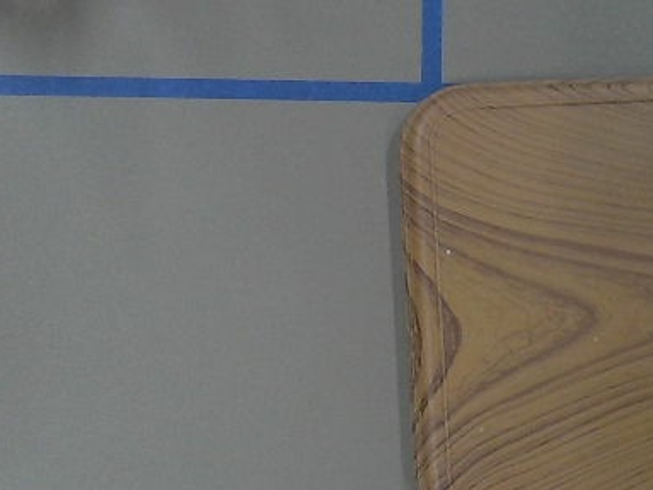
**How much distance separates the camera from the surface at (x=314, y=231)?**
The camera is 39.2 cm from the surface at (x=314, y=231).

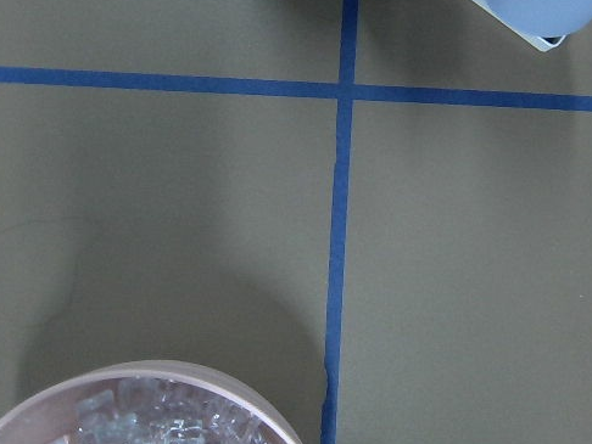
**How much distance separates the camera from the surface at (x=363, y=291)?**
The camera is 37.2 cm from the surface at (x=363, y=291).

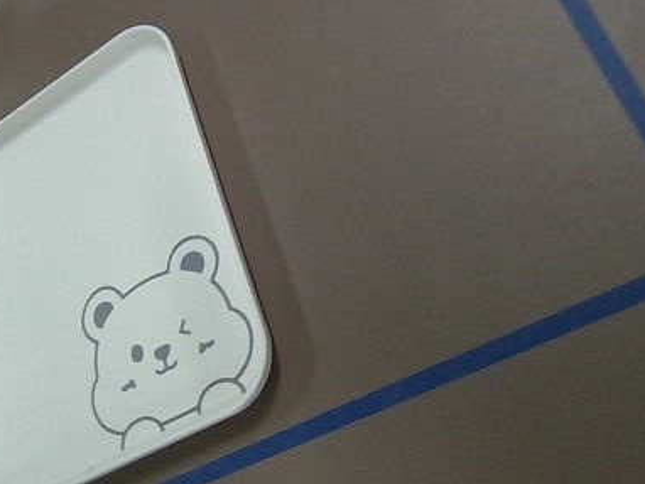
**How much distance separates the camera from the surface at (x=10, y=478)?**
The camera is 46.6 cm from the surface at (x=10, y=478).

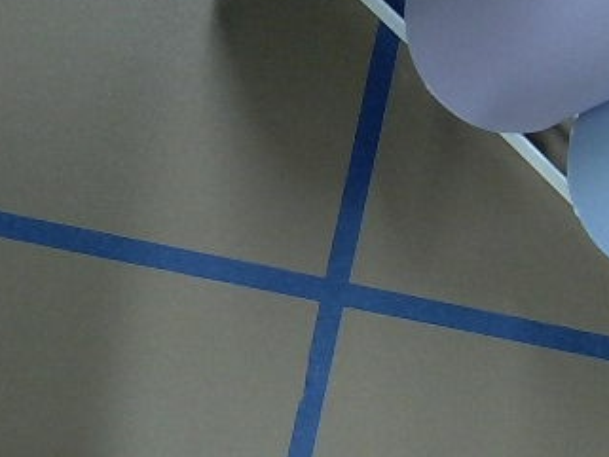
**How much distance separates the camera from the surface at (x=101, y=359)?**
The camera is 35.0 cm from the surface at (x=101, y=359).

